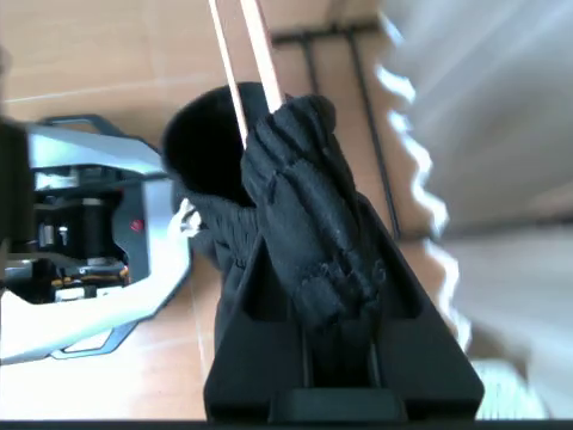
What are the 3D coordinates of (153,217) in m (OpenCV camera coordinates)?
(-0.326, 0.007, 0.946)

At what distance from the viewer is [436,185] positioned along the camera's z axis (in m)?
1.222

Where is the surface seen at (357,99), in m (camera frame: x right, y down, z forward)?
(0.248, -0.400, 1.330)

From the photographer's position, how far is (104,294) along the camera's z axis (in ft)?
3.245

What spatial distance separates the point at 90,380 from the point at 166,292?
0.441 meters

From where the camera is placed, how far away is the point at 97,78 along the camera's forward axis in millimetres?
1214

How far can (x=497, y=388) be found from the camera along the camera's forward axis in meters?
0.976

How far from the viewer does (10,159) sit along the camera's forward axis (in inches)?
16.72

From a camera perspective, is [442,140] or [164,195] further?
[442,140]

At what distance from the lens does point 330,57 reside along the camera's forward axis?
4.384ft

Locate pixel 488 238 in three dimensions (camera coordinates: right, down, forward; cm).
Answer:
(52.5, 6.0, 98.5)

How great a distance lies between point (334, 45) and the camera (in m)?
1.341

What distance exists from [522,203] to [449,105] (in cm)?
34.7

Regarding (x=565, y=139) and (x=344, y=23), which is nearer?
(x=565, y=139)

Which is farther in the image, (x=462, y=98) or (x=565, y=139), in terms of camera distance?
(x=462, y=98)

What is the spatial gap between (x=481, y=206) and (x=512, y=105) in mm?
308

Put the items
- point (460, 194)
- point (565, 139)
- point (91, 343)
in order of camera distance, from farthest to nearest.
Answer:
point (460, 194)
point (91, 343)
point (565, 139)

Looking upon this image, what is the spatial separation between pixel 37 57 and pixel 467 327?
5.201ft

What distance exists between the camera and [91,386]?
3.674 feet

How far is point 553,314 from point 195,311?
0.922 m

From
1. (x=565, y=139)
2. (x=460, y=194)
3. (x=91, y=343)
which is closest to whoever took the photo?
(x=565, y=139)

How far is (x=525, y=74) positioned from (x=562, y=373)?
64.9cm

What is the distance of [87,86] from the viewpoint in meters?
1.209
